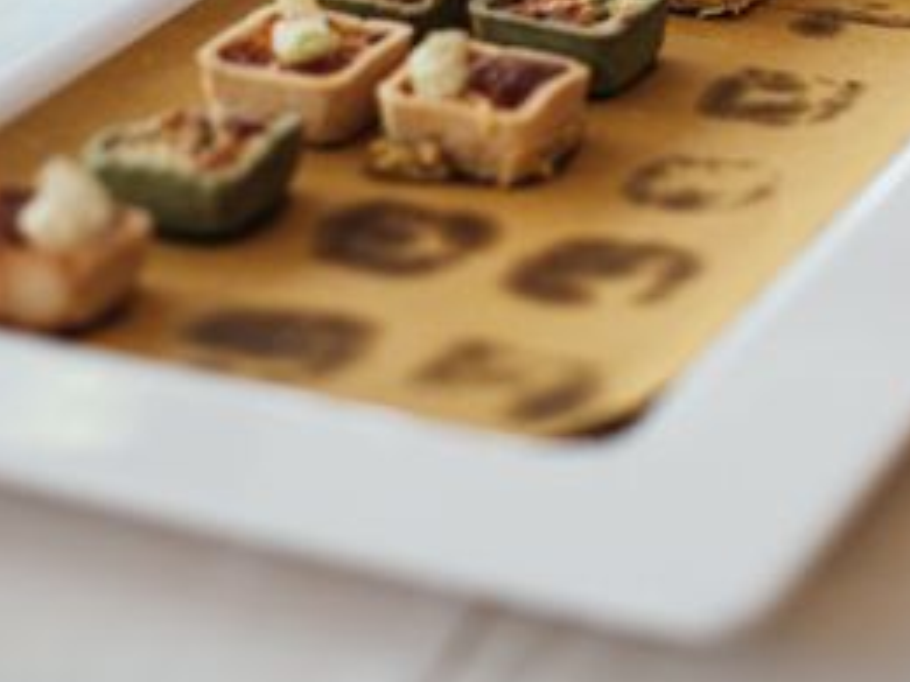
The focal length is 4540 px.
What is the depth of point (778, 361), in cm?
76.6
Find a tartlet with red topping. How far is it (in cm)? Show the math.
Location: (488, 106)
Edges: (376, 92), (582, 124)
Span in pixels = √((582 - 376)² + (124 - 92)²) = 208 px
Real span ≈ 4.0 cm
Depth = focal length × real span / span in pixels = 4540 × 4.0 / 208 = 87.3 cm
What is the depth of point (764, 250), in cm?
82.7
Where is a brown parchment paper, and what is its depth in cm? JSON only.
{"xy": [631, 183], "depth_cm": 86.0}
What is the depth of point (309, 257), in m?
0.83
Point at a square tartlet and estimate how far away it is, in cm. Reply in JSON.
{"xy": [33, 264], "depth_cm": 79.2}
